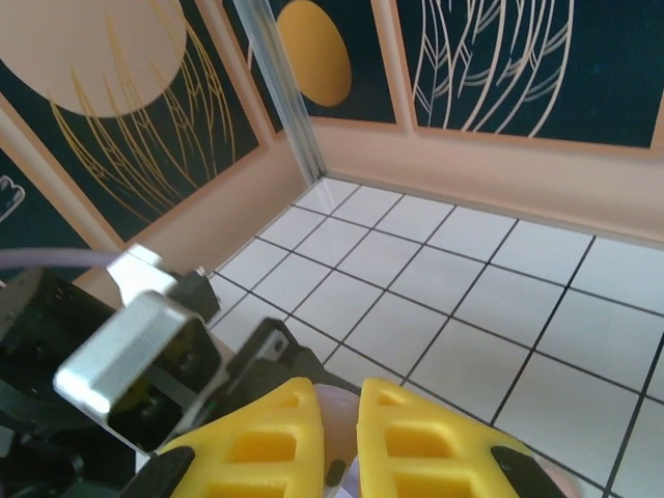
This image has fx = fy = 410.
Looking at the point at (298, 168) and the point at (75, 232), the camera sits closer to the point at (75, 232).
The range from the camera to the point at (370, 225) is 68.7 cm.
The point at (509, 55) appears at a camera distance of 48.9 cm.
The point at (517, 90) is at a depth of 51.1 cm.
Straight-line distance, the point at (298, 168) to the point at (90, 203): 41.2 cm.
